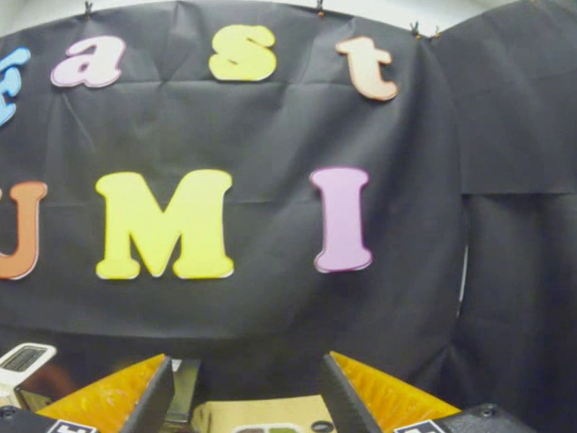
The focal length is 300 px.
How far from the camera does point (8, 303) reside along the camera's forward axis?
1.775 ft

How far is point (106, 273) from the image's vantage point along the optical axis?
0.655 meters

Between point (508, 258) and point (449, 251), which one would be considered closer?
point (508, 258)

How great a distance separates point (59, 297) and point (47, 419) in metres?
0.782

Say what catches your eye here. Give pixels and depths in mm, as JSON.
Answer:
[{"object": "toaster oven", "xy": [182, 426], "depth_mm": 321}]

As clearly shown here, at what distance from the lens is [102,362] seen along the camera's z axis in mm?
604

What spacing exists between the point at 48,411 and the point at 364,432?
11.3 centimetres

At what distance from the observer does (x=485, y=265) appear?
77.8cm

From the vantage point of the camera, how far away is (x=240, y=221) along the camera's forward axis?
748 millimetres

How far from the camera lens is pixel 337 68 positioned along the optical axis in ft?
2.747

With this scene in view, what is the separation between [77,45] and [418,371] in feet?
5.407

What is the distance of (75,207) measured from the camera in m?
0.646

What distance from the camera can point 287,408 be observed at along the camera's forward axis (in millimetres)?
609

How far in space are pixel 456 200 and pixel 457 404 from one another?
79.4 centimetres

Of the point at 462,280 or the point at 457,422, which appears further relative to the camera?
the point at 462,280

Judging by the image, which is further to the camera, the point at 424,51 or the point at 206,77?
the point at 424,51

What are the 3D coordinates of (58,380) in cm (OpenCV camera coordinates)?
(-53.3, 43.9, 45.3)

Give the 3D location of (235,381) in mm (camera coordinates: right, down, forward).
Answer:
(-130, 502, 686)
